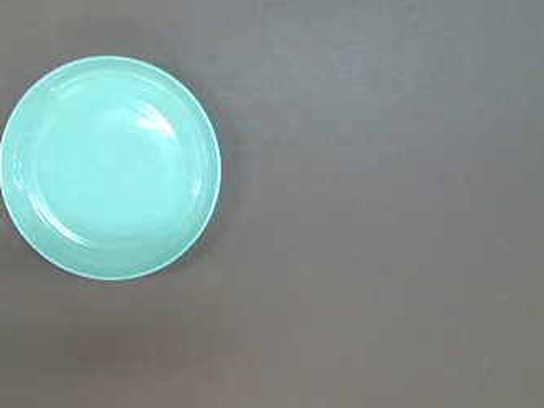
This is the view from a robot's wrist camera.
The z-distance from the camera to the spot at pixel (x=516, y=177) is 620 mm.
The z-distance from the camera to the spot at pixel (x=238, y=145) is 590 mm.
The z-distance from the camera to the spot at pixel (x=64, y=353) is 590 mm.
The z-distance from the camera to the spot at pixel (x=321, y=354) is 617 mm.
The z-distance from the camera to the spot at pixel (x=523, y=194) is 621 mm.
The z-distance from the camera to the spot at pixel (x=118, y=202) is 579 mm.
